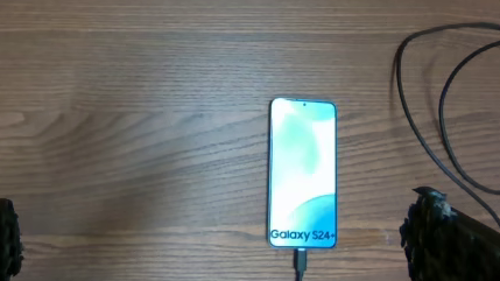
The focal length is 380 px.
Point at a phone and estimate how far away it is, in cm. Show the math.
Location: (302, 180)
Endpoints: (302, 99), (302, 247)
Size in the image = 247 − 99 = 148 px
Real size ≈ 15.8 cm
Depth = focal length × real size ÷ size in the image = 380 × 15.8 ÷ 148 = 40.6 cm
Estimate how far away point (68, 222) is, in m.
0.382
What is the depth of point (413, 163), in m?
0.436
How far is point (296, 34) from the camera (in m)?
0.445
